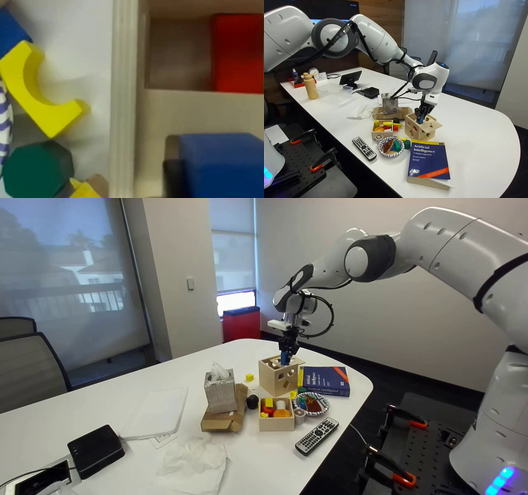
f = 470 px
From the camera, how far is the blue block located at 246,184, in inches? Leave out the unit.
5.2
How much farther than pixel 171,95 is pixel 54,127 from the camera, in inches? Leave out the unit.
4.1
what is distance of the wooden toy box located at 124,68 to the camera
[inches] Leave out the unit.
7.2
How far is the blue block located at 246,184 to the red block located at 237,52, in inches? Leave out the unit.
6.1
